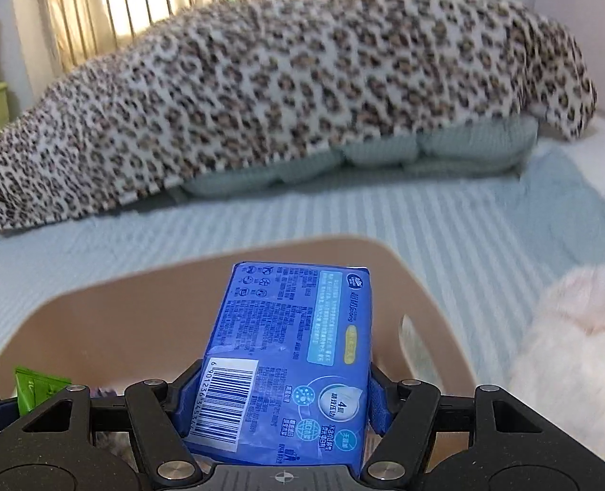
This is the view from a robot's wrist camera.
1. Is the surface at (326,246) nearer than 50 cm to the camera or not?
yes
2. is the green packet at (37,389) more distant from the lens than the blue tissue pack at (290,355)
yes
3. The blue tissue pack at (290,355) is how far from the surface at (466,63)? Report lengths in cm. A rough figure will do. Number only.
55
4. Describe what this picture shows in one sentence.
A black gripper holds a blue plastic-wrapped pack over a beige basket on a bed with striped light-blue bedding and a leopard-print cover.
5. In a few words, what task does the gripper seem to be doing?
Moving a packaged item at a basket
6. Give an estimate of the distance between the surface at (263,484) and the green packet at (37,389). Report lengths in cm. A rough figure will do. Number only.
17
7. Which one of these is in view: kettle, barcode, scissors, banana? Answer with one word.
Barcode
